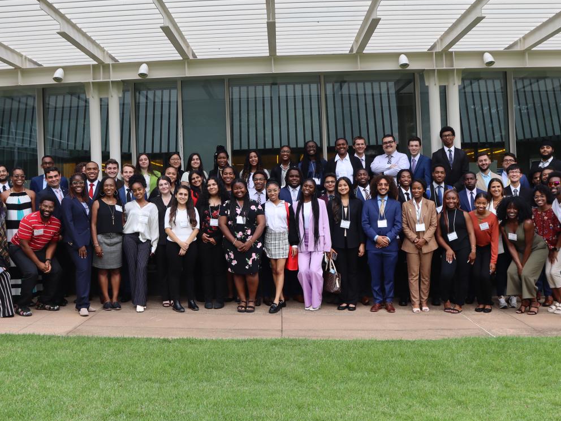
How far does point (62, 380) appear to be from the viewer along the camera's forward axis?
14.0 feet

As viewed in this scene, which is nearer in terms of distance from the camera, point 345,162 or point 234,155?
point 345,162

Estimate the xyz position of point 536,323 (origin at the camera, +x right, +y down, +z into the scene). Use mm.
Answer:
(3024, 1333, 6433)

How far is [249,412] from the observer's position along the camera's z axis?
12.0ft

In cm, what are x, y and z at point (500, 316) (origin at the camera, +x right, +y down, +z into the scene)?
(276, 133, 682)

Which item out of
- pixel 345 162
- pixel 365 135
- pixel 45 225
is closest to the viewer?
pixel 45 225

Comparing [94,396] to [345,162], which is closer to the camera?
[94,396]

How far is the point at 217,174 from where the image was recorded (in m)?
8.44

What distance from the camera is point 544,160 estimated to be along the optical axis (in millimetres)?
8460

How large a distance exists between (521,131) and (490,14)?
12.5 feet

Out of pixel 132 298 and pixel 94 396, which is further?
pixel 132 298

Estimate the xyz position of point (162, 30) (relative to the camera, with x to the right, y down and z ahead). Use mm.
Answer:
(-1765, -2701, 8040)

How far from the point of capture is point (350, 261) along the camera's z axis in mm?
7244

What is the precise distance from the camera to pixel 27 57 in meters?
10.2

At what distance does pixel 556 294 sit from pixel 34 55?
950 cm

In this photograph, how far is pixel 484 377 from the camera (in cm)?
435

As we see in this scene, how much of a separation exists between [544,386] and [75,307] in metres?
5.68

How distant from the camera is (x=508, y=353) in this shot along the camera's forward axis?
4.97 metres

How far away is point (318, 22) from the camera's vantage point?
28.5 ft

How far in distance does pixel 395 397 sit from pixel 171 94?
9.14 meters

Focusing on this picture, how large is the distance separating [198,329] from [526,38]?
781 cm

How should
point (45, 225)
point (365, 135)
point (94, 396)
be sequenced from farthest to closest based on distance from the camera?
1. point (365, 135)
2. point (45, 225)
3. point (94, 396)

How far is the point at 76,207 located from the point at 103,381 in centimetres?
327
